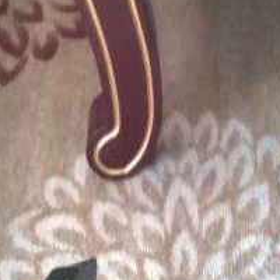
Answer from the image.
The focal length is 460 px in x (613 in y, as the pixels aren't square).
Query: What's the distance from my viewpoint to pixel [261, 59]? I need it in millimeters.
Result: Its depth is about 727mm.
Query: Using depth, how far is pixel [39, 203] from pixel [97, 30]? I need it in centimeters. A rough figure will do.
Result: Just about 20cm.
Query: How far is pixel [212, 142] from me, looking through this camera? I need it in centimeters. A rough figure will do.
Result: 63cm from the camera.
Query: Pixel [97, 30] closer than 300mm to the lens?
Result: no
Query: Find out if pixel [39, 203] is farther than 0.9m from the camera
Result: no
